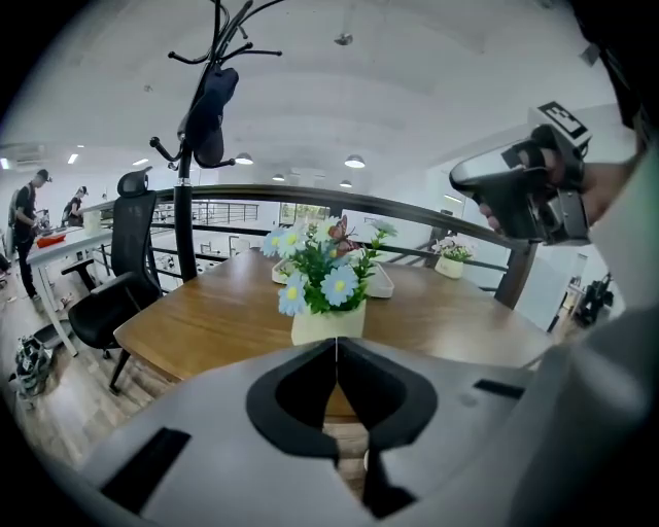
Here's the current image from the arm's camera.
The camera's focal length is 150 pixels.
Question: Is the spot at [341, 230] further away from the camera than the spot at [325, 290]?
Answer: yes

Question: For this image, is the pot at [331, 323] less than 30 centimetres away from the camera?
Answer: yes

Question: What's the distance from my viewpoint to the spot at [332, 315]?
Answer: 17.0 centimetres

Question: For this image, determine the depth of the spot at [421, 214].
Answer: 70.1 centimetres

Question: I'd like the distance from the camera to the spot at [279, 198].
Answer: 69.3 centimetres

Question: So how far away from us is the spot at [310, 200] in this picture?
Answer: 69.1 centimetres

